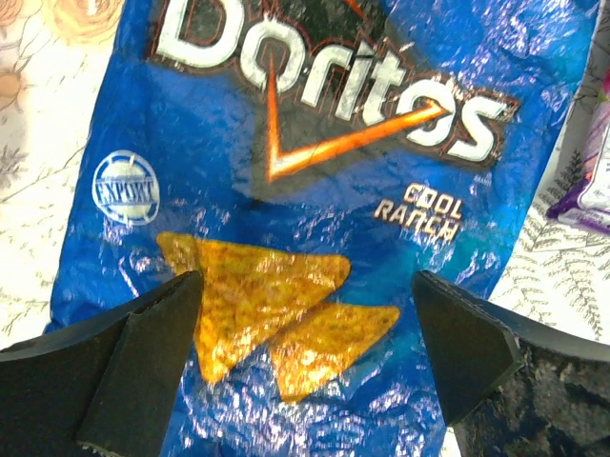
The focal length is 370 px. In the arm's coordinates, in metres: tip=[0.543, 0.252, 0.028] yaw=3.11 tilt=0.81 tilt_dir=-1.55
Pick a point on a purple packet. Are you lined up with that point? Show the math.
Purple packet: at (583, 208)
Going straight down, the gripper lands at: (303, 275)
Error right in the image ≈ 0.108 m
Error up in the image ≈ 0.026 m
Image right, in the arm's axes = (cos(yaw), sin(yaw)) = (cos(3.11), sin(3.11)) = (-1.000, 0.032)
Image up, in the arm's axes = (-sin(yaw), cos(yaw)) = (-0.032, -1.000)
Move = error right × image right + error up × image up = 0.108 × (-1.000, 0.032) + 0.026 × (-0.032, -1.000) = (-0.109, -0.023) m
New position = tip + move = (0.543, 0.252) + (-0.109, -0.023) = (0.434, 0.229) m
Length of the move = √((-0.109)² + (-0.023)²) = 0.111 m
Lined up (within 0.02 m)? 0.111 ≥ 0.02, so no
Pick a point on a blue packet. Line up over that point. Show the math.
Blue packet: at (306, 151)
Going straight down, the gripper lands at: (303, 275)
Error right in the image ≈ 0.002 m
Error up in the image ≈ 0.047 m
Image right, in the arm's axes = (cos(yaw), sin(yaw)) = (cos(3.11), sin(3.11)) = (-1.000, 0.032)
Image up, in the arm's axes = (-sin(yaw), cos(yaw)) = (-0.032, -1.000)
Move = error right × image right + error up × image up = 0.002 × (-1.000, 0.032) + 0.047 × (-0.032, -1.000) = (-0.004, -0.047) m
New position = tip + move = (0.543, 0.252) + (-0.004, -0.047) = (0.539, 0.205) m
Length of the move = √((-0.004)² + (-0.047)²) = 0.047 m
Lined up already (within 0.02 m)? 0.047 ≥ 0.02, so no
